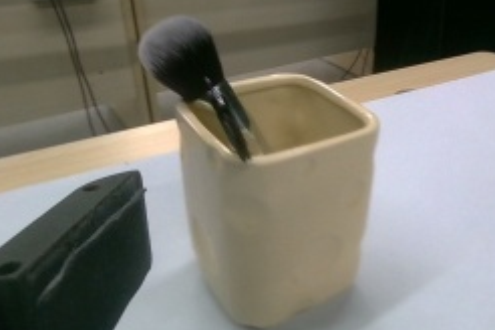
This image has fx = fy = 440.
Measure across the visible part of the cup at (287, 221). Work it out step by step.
Real size ≈ 13.0 cm
Endpoints: (271, 75), (298, 311)
Size in pixels = √((298 - 271)² + (311 - 75)²) = 238 px
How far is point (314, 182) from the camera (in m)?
0.19
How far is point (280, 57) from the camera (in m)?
1.74
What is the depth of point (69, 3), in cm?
119.5
